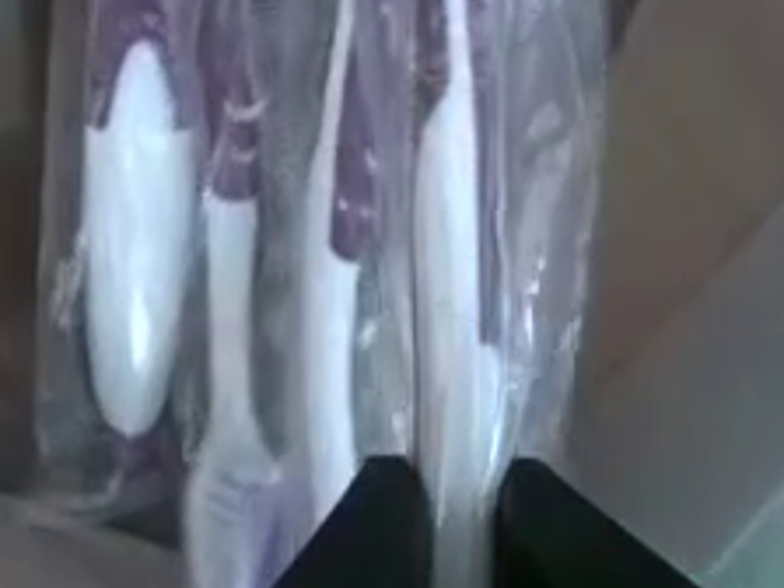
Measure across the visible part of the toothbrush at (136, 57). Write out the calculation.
True span ≈ 1.1 cm
Opposite edges: (92, 57), (183, 57)
Span in pixels = 183 - 92 = 91 px
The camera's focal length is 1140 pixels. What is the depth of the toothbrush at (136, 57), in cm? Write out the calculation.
Depth = focal length · true span / span in pixels = 1140 · 1.1 / 91 = 13.8 cm
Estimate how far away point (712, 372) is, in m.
0.232
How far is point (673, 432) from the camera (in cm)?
22.9
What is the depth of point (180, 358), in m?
0.157
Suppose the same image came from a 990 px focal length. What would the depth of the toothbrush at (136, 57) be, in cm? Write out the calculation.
Depth = focal length · true span / span in pixels = 990 · 1.1 / 91 = 12.0 cm
